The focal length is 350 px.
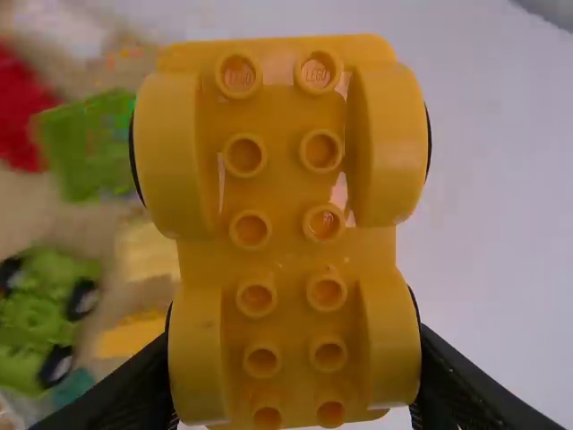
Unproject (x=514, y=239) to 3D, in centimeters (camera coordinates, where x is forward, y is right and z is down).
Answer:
(27.9, 17.7, 1.7)

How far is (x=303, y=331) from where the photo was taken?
81 millimetres

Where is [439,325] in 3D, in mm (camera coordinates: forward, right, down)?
(274, 114, 85)

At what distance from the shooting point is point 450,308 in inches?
10.82

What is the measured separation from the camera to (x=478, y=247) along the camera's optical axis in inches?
10.91

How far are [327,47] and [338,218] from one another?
0.120 ft

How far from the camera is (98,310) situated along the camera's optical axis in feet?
0.839

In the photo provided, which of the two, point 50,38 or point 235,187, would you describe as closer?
point 235,187

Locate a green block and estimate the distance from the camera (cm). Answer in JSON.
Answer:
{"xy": [89, 143], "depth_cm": 22.1}

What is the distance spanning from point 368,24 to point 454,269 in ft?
0.676

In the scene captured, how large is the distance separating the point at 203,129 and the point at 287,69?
22 millimetres

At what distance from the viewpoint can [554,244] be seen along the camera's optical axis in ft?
0.922

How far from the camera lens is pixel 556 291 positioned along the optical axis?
280 millimetres

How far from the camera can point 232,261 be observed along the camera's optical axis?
7.9cm

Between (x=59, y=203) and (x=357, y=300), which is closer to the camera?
(x=357, y=300)

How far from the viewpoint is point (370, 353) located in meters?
0.074

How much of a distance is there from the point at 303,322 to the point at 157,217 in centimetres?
4.0

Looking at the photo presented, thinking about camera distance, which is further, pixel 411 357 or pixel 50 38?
pixel 50 38
